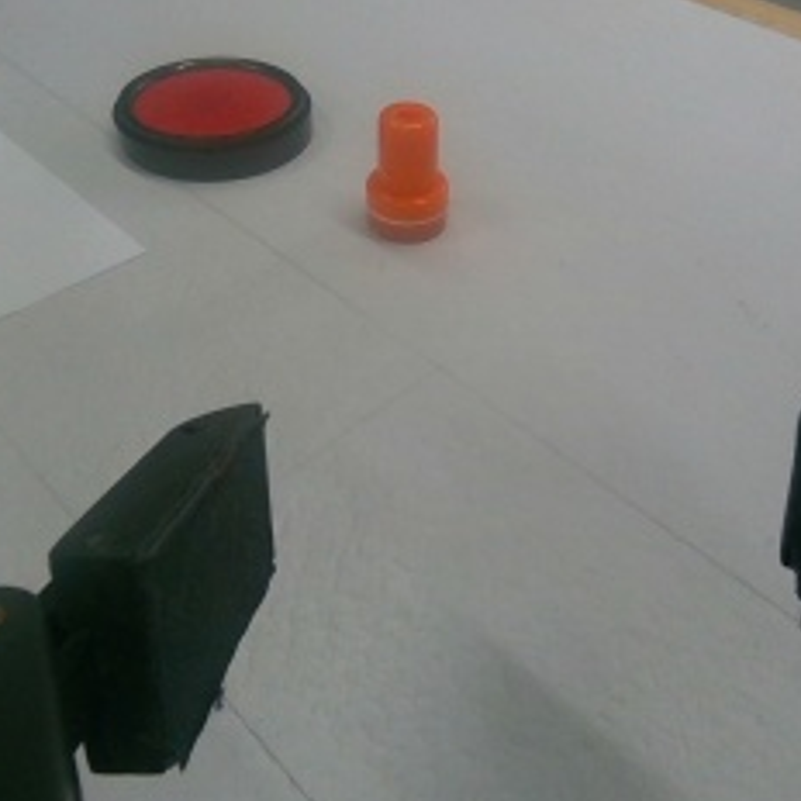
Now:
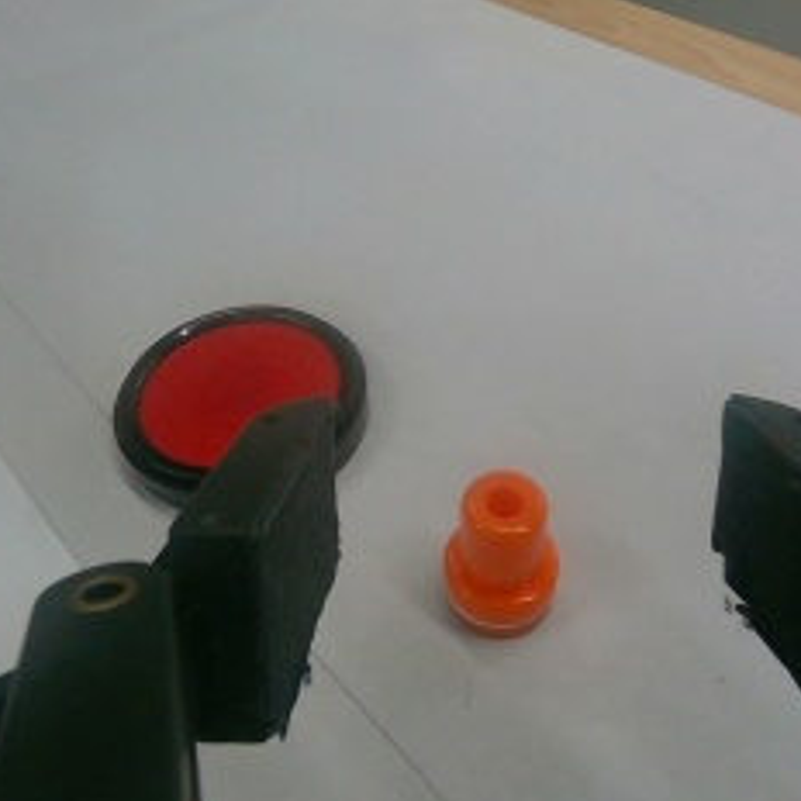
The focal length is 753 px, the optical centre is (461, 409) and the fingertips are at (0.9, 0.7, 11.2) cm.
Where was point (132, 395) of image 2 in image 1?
[131, 96]
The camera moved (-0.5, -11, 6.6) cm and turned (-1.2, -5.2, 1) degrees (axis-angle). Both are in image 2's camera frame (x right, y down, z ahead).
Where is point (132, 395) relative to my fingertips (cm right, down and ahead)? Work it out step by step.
In image 1: (131, 96)
Lens distortion: small
Corrected for the turn = (131, 96) rotated by (1.2, 5.2, -1) degrees = (202, 94)
Parallax in y = 94 - 395 = -301 px
Pixels from centre = 94 - 409 = -315 px
Depth = (focal length × move down - pixels from centre × move ahead) / parallax = (753 × (-11) - (-315) × 6.6) / (-301) = (-8283 - (-2079)) / (-301) = -6204 / (-301) = 20.6 cm
Right of the camera = (x - centre x) × depth / focal length = (132 - 461) × 20.6 / 753 = -9.0 cm
Down from the camera = (y - centre y) × depth / focal length = (395 - 409) × 20.6 / 753 = -0.4 cm
From the fingertips = (right, down, depth) - fingertips = (-9.0, -0.4, 20.6) - (0.9, 0.7, 11.2) = (-9.9, -1.1, 9.4) cm
Between the fingers? no
